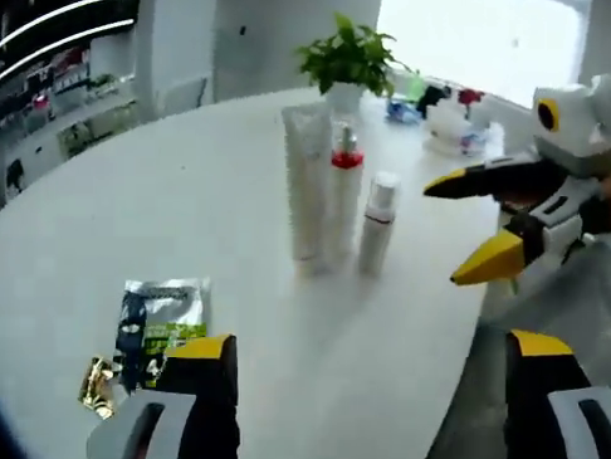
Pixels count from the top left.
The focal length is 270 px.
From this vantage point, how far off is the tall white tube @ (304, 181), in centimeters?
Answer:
22.9
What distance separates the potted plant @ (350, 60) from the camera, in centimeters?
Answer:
74.3
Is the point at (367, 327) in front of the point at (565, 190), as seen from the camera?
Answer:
no
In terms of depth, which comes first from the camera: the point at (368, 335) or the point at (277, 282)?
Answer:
point at (368, 335)
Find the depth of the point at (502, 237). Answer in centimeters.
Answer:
13.5
